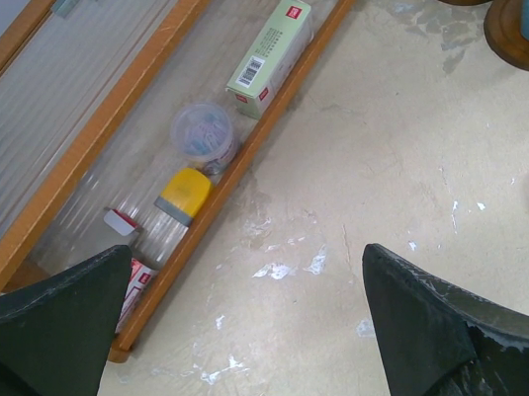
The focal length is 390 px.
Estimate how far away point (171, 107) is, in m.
0.45
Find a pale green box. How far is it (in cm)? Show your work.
Location: (260, 74)
Endpoints: (238, 109), (306, 3)
Apparent size = √((306 - 238)² + (109 - 3)²) = 126 px
Actual size ≈ 12.4 cm
Depth = focal length × actual size / apparent size = 390 × 12.4 / 126 = 38.4 cm
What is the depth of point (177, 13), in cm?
27.8
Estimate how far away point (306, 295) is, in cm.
35.5
